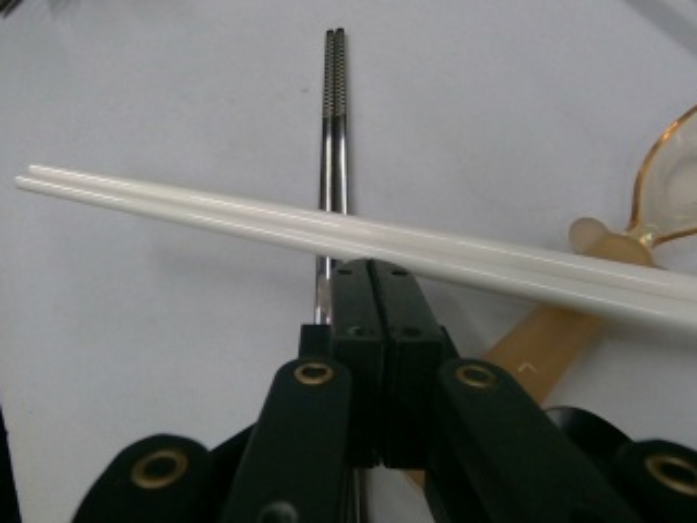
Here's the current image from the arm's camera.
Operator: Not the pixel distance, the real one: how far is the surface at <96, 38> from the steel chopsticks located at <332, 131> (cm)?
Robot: 12 centimeters
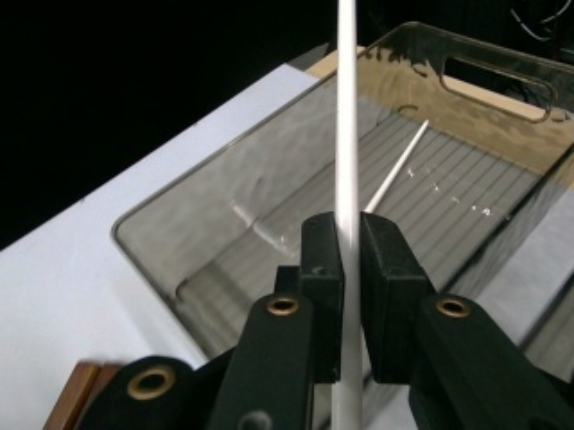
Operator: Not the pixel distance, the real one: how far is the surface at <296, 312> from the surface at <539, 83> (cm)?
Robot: 26 centimeters
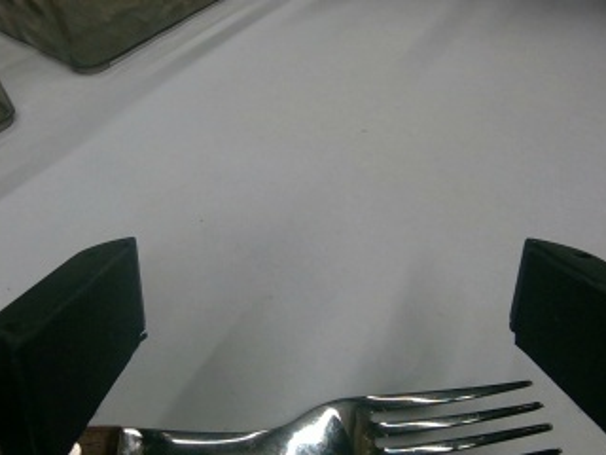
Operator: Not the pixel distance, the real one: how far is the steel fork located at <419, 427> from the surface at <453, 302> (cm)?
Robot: 4 centimeters
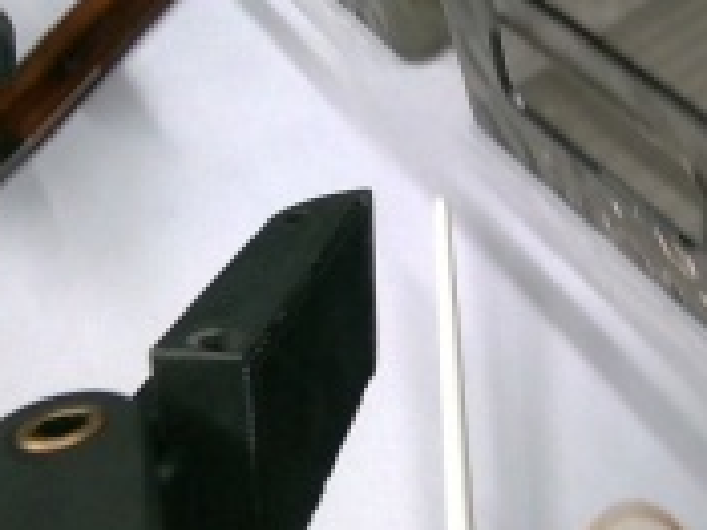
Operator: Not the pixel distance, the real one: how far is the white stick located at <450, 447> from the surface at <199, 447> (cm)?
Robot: 15 centimeters
